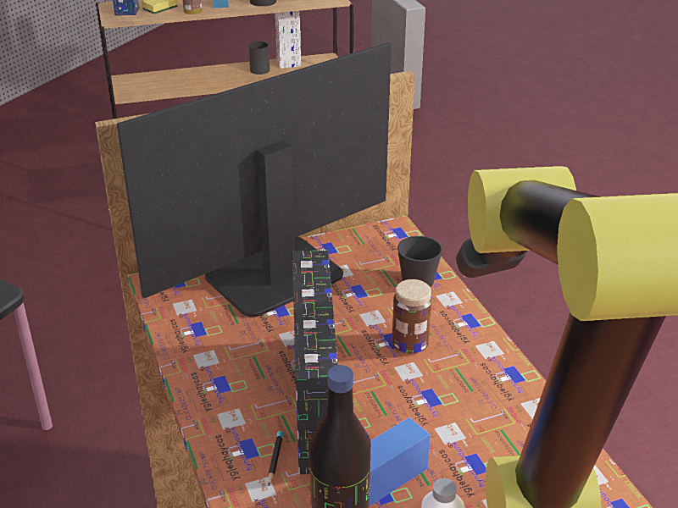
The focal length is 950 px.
Checking the jar at (411, 316) against the spot at pixel (19, 55), the one with less depth is the jar at (411, 316).
The spot at pixel (451, 311) lies at roughly 1.69 meters from the camera.
Along the camera's viewing axis, the bottle at (340, 450) is 1.13 meters out.
From the camera's viewpoint, the closer of the cup at (419, 258) and the box at (312, 344) is the box.
The distance from the cup at (419, 258) to the bottle at (340, 450) is 0.69 meters.
In camera coordinates, the spot at pixel (246, 72) has a depth of 3.30 meters.
The nearer to the camera, of the spot at pixel (568, 472) and the spot at pixel (270, 300), is the spot at pixel (568, 472).
